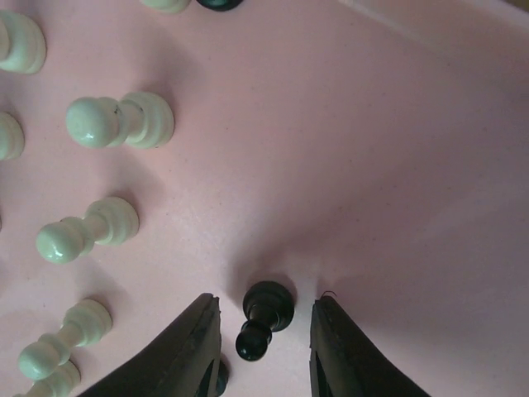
Prompt: Tell me the gap between the fingertips and the black pawn seen at (x=269, y=302). Measure in cm.
Response: 0.5 cm.

